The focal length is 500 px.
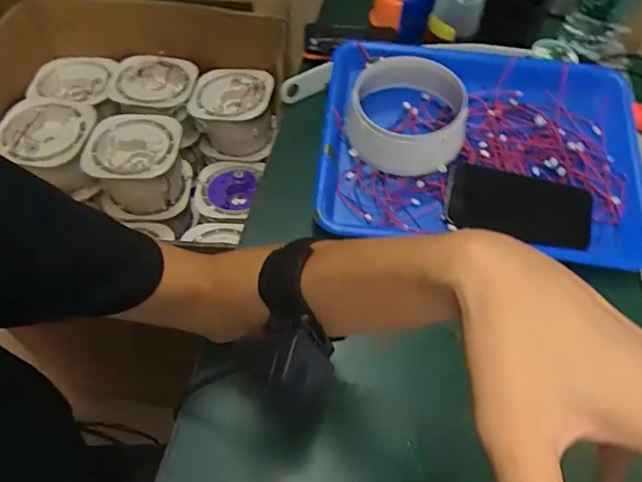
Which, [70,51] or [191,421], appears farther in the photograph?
[70,51]

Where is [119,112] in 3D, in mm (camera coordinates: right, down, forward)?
(-331, -212, 817)

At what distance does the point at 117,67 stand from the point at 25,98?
0.165 m

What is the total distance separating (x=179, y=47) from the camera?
88.0cm

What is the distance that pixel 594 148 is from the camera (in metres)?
0.539

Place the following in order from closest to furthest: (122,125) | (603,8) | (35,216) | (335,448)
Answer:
1. (35,216)
2. (335,448)
3. (603,8)
4. (122,125)

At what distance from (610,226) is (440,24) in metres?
0.312

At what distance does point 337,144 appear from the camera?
542mm

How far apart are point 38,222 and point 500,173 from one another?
1.402 feet

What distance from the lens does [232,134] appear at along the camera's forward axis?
2.825 ft

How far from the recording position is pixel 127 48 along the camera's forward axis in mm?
868

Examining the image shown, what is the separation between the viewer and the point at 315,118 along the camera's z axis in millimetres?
644

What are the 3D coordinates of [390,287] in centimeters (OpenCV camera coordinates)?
(3.5, 2.4, 25.1)

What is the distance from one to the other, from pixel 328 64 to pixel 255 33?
302 mm

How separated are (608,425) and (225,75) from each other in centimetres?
86.4

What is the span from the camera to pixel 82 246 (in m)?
0.298

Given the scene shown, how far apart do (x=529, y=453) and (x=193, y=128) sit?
0.804 meters

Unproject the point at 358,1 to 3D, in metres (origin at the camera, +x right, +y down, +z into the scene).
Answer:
(0.060, -0.387, 0.802)

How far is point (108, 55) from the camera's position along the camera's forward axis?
87.7 cm

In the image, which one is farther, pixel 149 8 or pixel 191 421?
pixel 149 8

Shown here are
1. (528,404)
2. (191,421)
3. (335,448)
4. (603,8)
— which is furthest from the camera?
(603,8)

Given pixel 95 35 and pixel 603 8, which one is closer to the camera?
pixel 603 8

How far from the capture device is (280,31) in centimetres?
82.4
